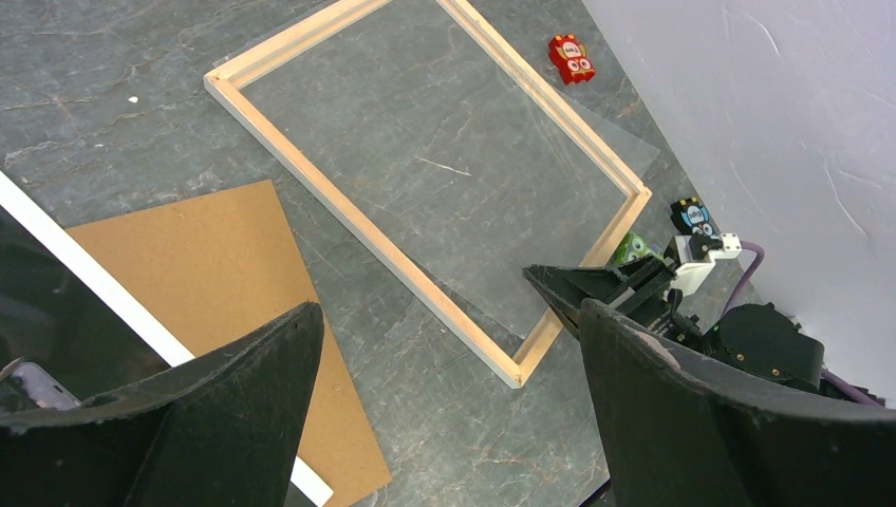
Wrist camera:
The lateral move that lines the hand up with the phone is 307 millimeters left.
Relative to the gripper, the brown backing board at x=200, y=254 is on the left.
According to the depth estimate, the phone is 331 millimeters from the camera.
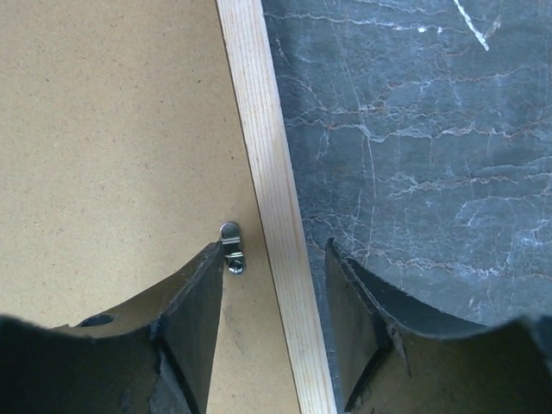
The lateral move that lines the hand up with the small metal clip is 18 millimeters left.
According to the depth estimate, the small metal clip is 151 millimeters from the camera.
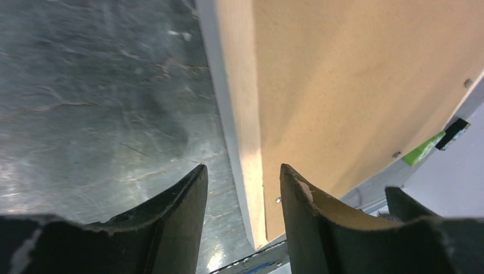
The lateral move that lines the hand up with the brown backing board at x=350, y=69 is 70 millimeters right.
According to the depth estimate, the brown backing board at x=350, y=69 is 160 millimeters from the camera.
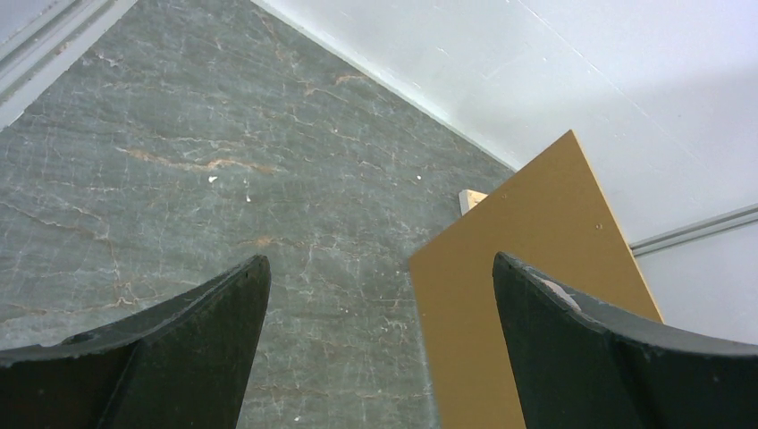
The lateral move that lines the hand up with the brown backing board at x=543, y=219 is 149 millimeters right.
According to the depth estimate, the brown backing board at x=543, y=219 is 355 millimeters from the camera.
